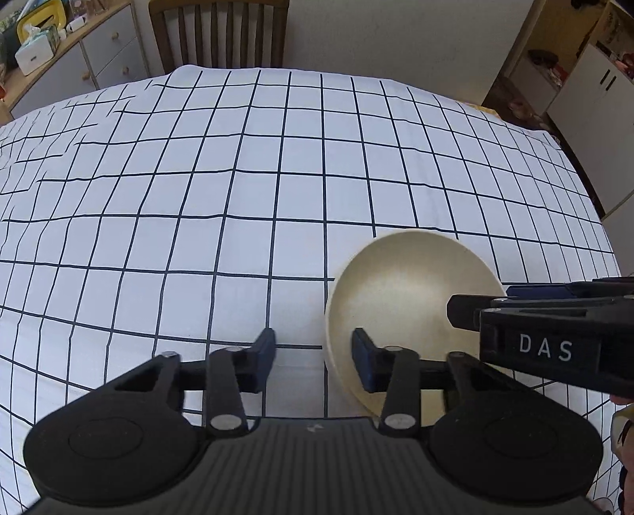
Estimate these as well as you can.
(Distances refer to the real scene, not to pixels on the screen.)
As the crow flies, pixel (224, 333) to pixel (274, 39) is eight hundred fourteen millimetres.
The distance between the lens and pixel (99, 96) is two hundred seventy-four millimetres.
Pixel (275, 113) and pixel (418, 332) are two hundred forty millimetres apart.
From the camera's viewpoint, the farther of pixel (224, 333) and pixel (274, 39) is pixel (274, 39).
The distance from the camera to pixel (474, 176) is two hundred sixty-six millimetres.
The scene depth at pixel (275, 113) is two hundred seventy-one millimetres.
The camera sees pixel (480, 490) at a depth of thirty-five millimetres.
